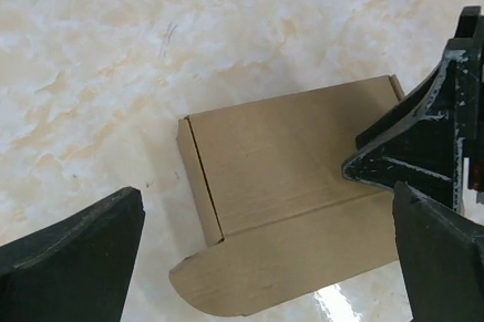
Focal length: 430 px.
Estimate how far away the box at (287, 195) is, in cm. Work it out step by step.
True span ≈ 13.9 cm
Edges: (269, 100), (307, 292)
Span in pixels = √((307 - 269)² + (292 - 100)²) = 196 px
Depth = focal length · true span / span in pixels = 430 · 13.9 / 196 = 30.5 cm
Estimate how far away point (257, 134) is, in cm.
31.6
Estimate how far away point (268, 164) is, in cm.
30.9
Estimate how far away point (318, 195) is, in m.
0.309
